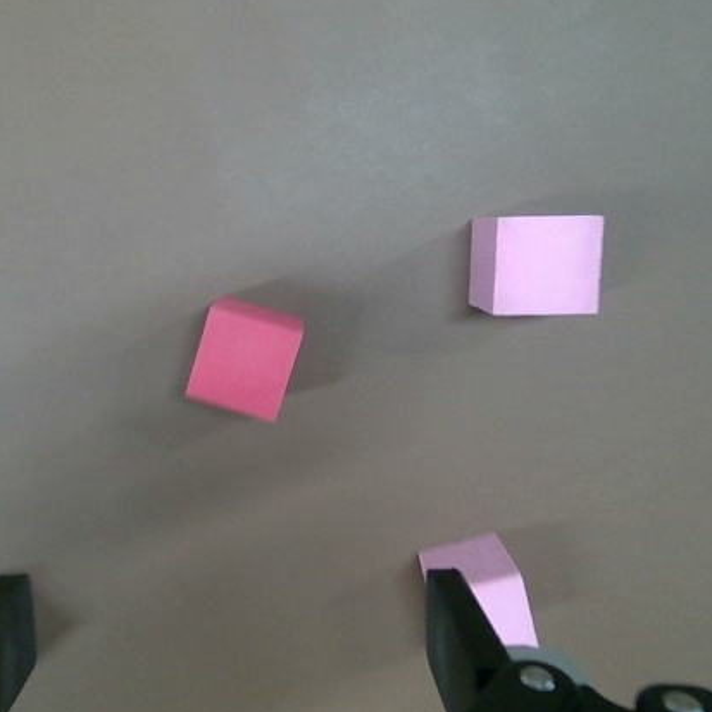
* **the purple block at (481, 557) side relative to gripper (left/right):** Right.
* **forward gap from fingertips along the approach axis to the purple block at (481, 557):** 29.2 centimeters.
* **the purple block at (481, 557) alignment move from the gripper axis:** 15.9 centimeters to the right, 13.1 centimeters down.
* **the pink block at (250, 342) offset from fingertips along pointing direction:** 25.4 centimeters.
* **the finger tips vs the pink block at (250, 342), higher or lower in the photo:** Lower.
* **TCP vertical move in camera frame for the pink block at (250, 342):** Up.
